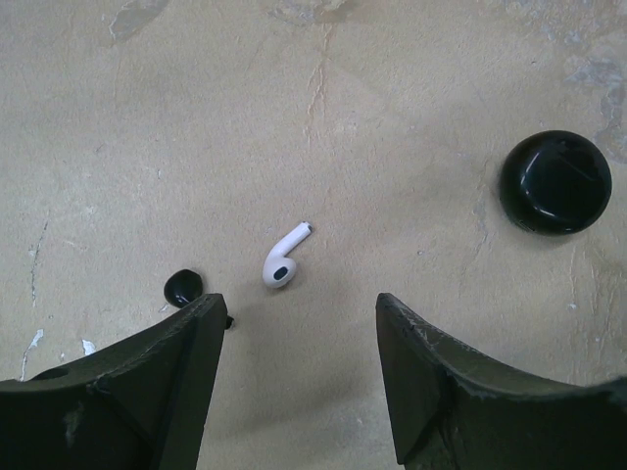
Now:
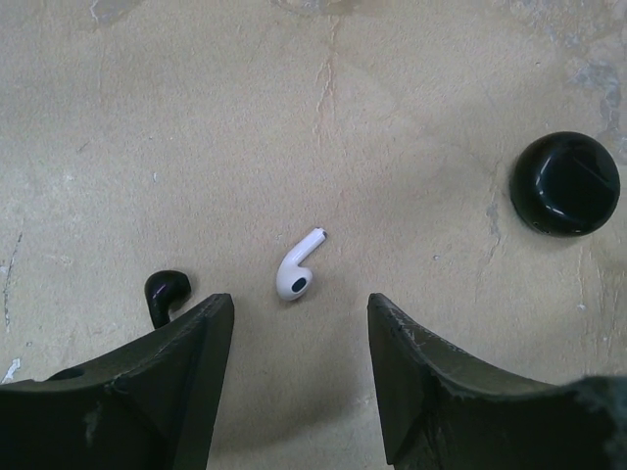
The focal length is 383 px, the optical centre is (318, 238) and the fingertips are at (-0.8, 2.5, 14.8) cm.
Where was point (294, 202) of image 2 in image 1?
[283, 198]
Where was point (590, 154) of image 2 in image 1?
[581, 153]
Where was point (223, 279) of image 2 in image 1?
[217, 267]
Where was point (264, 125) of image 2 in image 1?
[258, 127]
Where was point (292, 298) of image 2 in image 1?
[276, 285]
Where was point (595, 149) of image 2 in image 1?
[587, 148]
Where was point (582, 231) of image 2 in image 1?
[573, 229]
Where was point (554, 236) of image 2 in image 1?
[543, 234]
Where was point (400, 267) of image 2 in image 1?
[383, 261]
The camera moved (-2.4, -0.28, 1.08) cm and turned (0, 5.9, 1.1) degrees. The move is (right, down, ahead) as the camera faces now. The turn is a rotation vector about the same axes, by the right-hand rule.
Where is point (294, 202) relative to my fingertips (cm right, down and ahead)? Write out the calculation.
Same point in image 1: (283, 198)
Lens distortion: small
Without the rotation = (283, 198) rotated by (0, -5.9, -1.1) degrees = (242, 198)
Parallax in x = 242 − 294 = -52 px
Pixels from centre = 242 − 318 = -76 px
Depth = (focal length × move right − pixels from centre × move ahead) ÷ parallax = (383 × (-2.4) − (-76) × 1.08) ÷ (-52) = (-919.2 − (-82.08)) ÷ (-52) = -837.12 ÷ (-52) = 16.1 cm
Right of the camera = (x − centre x) × depth ÷ focal length = (294 − 318) × 16.1 ÷ 383 = -1.0 cm
Down from the camera = (y − centre y) × depth ÷ focal length = (202 − 238) × 16.1 ÷ 383 = -1.5 cm
Offset = (right, down, depth) − fingertips = (-1.0, -1.5, 16.1) − (-0.8, 2.5, 14.8) = (-0.2, -4.0, 1.3) cm
Between the fingers? no
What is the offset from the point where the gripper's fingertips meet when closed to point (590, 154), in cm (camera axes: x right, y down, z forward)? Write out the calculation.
Same point in image 1: (581, 153)
Lens distortion: small
Without the rotation = (581, 153) rotated by (0, -5.9, -1.1) degrees = (525, 154)
Parallax in x = 525 − 590 = -65 px
Pixels from centre = 525 − 318 = 207 px
Depth = (focal length × move right − pixels from centre × move ahead) ÷ parallax = (383 × (-2.4) − 207 × 1.08) ÷ (-65) = (-919.2 − 223.56) ÷ (-65) = -1142.76 ÷ (-65) = 17.6 cm
Right of the camera ≈ 12.7 cm
Down from the camera ≈ -3.9 cm
Offset = (right, down, depth) − fingertips = (12.7, -3.9, 17.6) − (-0.8, 2.5, 14.8) = (13.5, -6.4, 2.8) cm
Between the fingers? no
